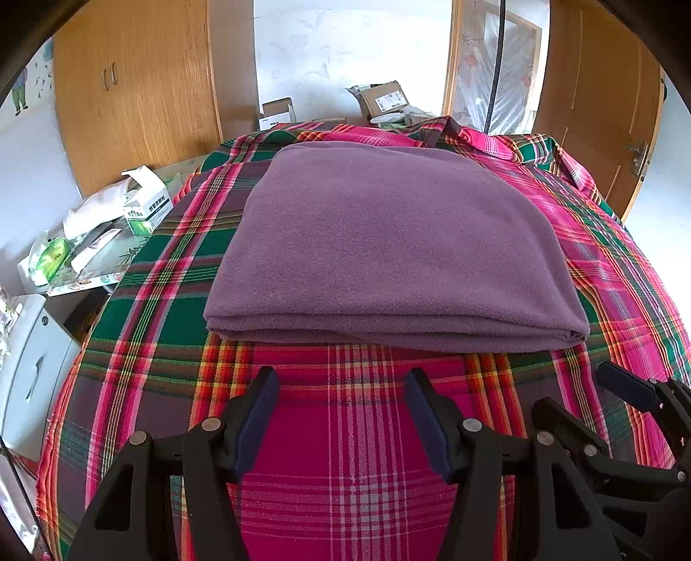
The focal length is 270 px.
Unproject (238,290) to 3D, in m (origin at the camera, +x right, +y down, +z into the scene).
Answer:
(-0.048, -0.006, 0.116)

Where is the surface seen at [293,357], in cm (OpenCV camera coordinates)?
(-2.5, 2.8, 13.4)

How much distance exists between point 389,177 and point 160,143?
3.118 feet

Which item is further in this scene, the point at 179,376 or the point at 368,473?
the point at 179,376

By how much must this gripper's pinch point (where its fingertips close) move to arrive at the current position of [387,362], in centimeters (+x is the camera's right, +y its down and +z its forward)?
(2.3, -0.4, 0.3)

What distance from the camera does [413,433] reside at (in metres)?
0.11

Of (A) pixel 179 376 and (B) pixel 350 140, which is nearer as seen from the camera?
(A) pixel 179 376

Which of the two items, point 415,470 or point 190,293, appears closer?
point 415,470

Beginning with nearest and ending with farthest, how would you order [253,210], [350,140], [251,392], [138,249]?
[251,392] < [253,210] < [350,140] < [138,249]

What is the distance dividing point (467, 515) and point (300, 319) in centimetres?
9.5

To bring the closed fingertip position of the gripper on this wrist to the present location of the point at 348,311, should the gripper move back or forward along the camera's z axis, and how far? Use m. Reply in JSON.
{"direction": "back", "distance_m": 0.021}

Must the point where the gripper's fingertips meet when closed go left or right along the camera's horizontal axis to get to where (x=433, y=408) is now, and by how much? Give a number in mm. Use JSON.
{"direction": "right", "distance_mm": 32}

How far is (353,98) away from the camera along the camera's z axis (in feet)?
3.39

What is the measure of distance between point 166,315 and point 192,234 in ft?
0.29

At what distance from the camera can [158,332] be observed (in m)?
0.14

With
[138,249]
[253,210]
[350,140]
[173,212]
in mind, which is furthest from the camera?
[138,249]

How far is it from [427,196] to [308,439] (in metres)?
0.16

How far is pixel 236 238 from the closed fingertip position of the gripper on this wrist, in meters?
0.09

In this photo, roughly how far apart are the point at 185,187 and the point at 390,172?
26.4cm

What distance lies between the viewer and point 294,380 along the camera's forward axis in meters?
0.13

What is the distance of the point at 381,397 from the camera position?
0.12m

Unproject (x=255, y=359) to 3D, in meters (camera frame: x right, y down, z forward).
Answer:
(-0.046, 0.029, 0.132)

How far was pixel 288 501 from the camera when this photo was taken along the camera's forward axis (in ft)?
0.29

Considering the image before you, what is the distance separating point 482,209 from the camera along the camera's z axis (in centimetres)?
15.9

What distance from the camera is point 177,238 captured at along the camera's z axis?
201 millimetres

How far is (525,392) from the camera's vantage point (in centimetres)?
11.8
